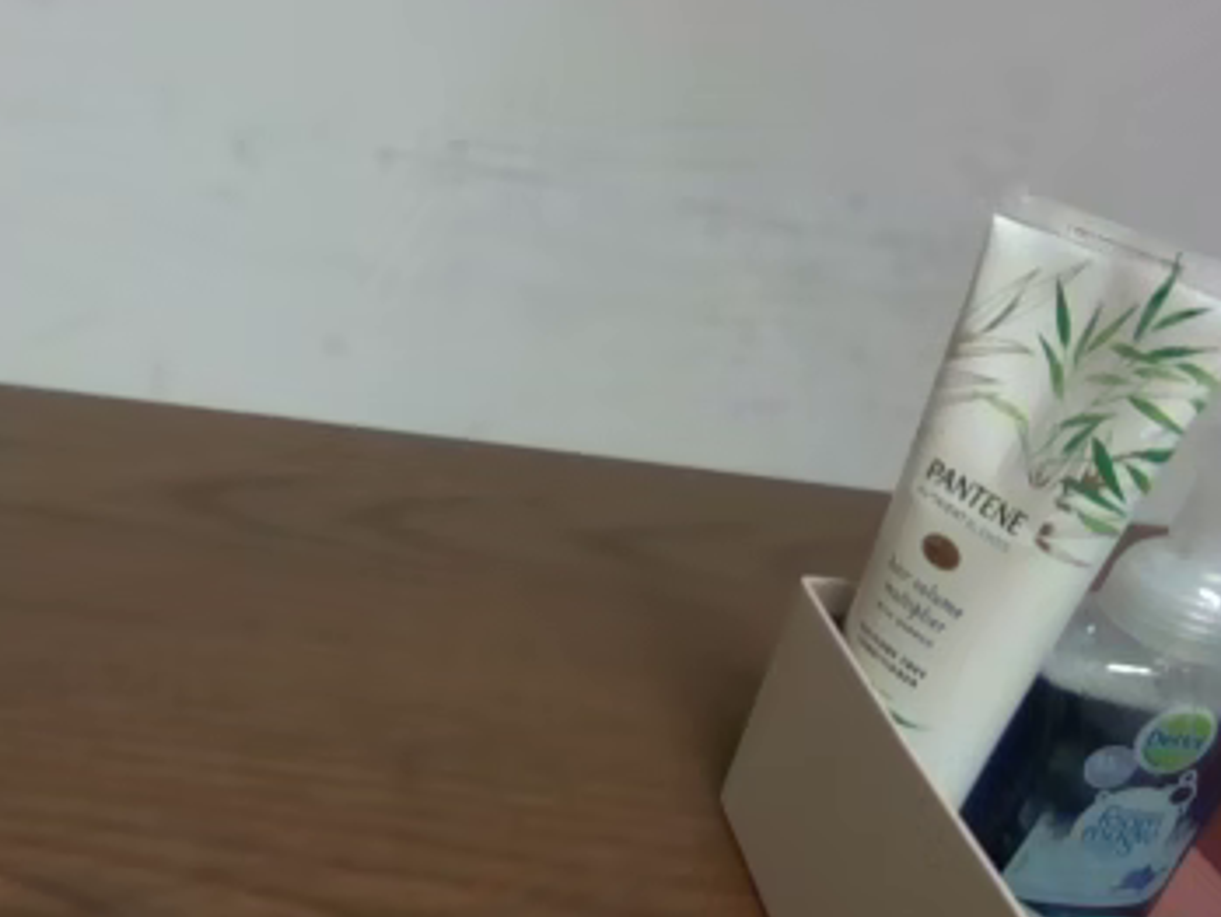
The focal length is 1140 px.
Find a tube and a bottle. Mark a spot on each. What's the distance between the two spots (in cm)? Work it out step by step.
Tube: pixel (1103, 327), depth ≈ 26.2 cm
Bottle: pixel (1149, 712), depth ≈ 31.7 cm
Difference across the image ≈ 10.4 cm
Depth difference = 31.7 - 26.2 = 5.5 cm
Total distance = √(difference across the image² + depth difference²) = √(10.4² + 5.5²) = 11.8 cm
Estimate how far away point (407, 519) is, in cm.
53.5
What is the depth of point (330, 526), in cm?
51.5
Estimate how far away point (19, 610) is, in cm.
42.1
